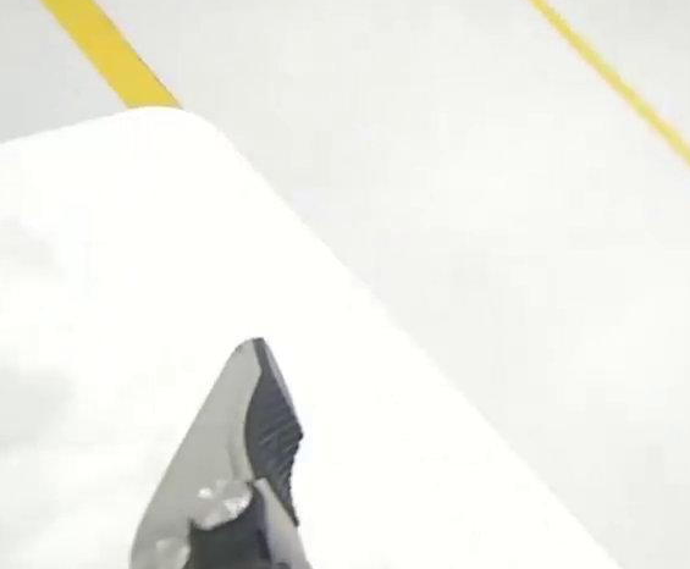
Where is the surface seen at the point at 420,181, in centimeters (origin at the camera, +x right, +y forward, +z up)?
(21.8, 153.2, 28.3)

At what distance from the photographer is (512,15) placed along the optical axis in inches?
79.67

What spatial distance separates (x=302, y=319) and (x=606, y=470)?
96.3 centimetres

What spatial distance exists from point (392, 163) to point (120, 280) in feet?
3.676

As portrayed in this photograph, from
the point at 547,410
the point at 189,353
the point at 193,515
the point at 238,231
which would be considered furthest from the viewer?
the point at 547,410

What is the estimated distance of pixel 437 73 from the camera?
177.9cm

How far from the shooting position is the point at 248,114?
1.571m

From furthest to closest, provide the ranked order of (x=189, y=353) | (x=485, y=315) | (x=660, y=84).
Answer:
(x=660, y=84)
(x=485, y=315)
(x=189, y=353)

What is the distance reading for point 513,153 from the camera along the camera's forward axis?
1642 mm

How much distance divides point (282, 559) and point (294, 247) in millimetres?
487

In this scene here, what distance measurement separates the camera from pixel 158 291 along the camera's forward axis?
1.725ft

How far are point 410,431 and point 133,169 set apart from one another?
345 mm

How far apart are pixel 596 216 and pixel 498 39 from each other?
31.66 inches

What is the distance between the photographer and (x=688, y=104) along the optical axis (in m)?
1.947

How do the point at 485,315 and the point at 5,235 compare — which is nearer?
the point at 5,235

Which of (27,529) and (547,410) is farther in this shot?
(547,410)

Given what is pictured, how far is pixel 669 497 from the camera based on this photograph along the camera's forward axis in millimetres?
1111

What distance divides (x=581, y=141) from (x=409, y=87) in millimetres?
592

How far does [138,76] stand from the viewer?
1581 millimetres

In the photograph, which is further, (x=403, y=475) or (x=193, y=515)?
(x=403, y=475)

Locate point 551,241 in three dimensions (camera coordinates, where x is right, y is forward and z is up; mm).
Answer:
(584, 1476, 126)

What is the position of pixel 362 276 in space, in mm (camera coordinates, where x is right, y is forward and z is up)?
(55, 1354, 17)

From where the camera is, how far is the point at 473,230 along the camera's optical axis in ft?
4.809
